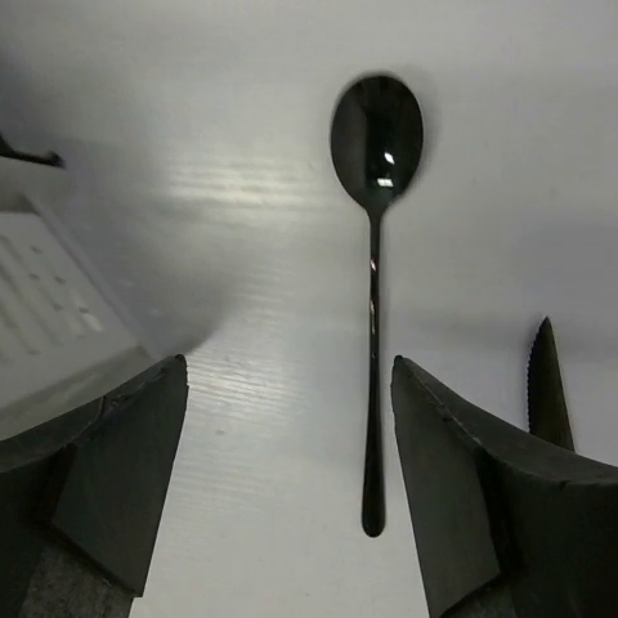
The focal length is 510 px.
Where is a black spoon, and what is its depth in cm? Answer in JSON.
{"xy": [376, 140], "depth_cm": 20.2}
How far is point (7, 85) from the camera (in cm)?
24.6
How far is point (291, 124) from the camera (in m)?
0.229
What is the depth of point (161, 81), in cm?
23.5
